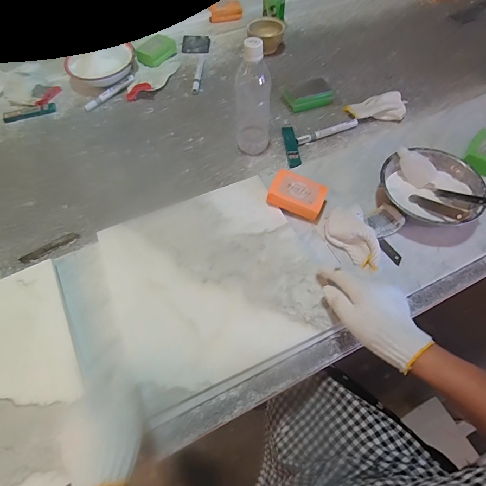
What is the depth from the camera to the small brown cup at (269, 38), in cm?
82.7
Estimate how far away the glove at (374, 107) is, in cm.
68.9
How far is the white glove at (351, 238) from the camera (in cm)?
50.3
